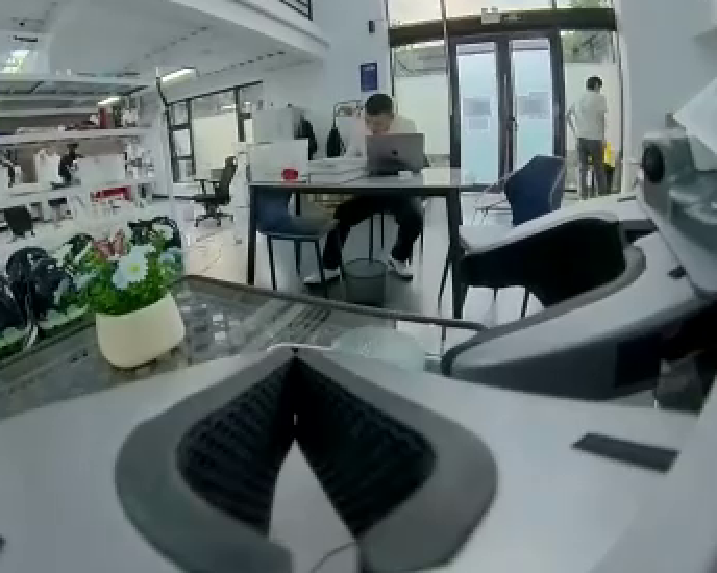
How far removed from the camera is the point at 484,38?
11.851 feet

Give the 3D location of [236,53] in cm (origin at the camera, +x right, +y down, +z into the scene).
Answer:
(-190.6, -376.5, 388.7)

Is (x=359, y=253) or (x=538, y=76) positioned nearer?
(x=359, y=253)

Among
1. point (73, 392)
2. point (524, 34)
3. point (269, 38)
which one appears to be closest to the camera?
point (73, 392)

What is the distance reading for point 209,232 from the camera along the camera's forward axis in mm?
3675

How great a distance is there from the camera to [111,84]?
1575mm

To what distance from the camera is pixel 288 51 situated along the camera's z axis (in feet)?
11.98

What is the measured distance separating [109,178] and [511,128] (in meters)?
5.02

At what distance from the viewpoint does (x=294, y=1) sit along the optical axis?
11.263 ft

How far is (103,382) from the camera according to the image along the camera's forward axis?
340mm

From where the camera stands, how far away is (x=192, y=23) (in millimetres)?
2431

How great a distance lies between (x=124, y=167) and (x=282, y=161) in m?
1.48

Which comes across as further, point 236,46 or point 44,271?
point 236,46

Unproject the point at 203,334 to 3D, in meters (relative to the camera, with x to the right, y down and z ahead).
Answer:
(-0.240, 0.086, 0.471)

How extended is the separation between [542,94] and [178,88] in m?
7.06

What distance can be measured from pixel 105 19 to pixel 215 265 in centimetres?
298.9

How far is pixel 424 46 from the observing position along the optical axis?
387.3 cm

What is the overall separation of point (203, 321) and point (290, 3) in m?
5.17

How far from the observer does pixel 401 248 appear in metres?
2.09

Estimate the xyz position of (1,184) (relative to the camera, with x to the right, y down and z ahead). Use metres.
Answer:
(-2.148, -0.454, 1.087)

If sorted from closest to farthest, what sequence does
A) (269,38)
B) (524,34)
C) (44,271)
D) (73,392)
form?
(73,392) < (44,271) < (269,38) < (524,34)

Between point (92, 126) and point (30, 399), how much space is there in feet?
8.04

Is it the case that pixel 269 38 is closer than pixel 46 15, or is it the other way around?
pixel 46 15
